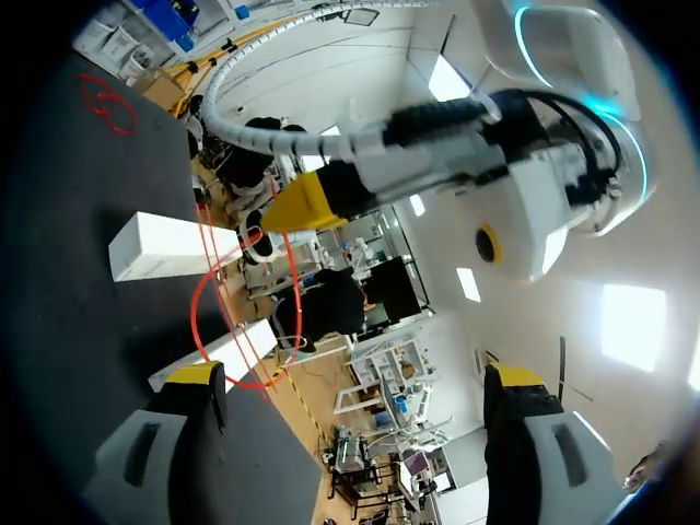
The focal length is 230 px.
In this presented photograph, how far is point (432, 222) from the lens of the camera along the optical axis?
4.304 metres

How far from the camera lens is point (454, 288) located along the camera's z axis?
434.3cm

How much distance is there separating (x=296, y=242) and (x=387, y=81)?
9.482 ft

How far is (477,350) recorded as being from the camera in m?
3.927

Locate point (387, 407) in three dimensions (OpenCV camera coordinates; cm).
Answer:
(40.9, 179.2, 254.9)

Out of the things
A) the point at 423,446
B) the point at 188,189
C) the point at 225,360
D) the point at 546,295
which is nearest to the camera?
the point at 225,360

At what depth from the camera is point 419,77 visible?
2.155m

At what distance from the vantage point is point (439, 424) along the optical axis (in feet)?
7.479

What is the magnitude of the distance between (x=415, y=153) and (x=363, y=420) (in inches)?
184.24

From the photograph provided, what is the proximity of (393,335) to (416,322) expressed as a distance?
23.12 inches

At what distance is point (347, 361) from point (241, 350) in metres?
4.581

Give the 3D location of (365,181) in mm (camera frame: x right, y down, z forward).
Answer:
(4, -38, 96)

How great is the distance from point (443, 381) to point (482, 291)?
8.633ft

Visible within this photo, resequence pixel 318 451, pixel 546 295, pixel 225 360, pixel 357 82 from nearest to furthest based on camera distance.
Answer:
1. pixel 225 360
2. pixel 546 295
3. pixel 318 451
4. pixel 357 82

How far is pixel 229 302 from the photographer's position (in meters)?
1.663

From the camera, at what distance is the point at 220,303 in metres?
0.482

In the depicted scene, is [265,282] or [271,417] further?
[265,282]

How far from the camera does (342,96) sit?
2641 millimetres

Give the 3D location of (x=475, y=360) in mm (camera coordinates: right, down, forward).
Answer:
(2508, 1953, 4102)

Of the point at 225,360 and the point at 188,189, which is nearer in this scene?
the point at 225,360

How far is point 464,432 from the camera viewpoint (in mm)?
4414

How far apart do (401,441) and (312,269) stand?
7.469 feet

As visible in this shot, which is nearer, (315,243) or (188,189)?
(188,189)
